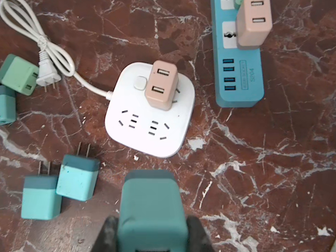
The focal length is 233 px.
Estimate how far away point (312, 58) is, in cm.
29.6
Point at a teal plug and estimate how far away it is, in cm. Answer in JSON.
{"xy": [151, 197], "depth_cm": 9.0}
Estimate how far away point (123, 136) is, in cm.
27.7
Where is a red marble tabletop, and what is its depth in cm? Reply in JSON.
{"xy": [292, 136], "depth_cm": 27.8}
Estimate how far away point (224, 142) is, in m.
0.287
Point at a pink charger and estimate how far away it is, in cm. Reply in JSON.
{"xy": [161, 84], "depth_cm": 23.7}
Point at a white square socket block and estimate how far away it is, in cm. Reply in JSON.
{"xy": [149, 132], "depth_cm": 27.3}
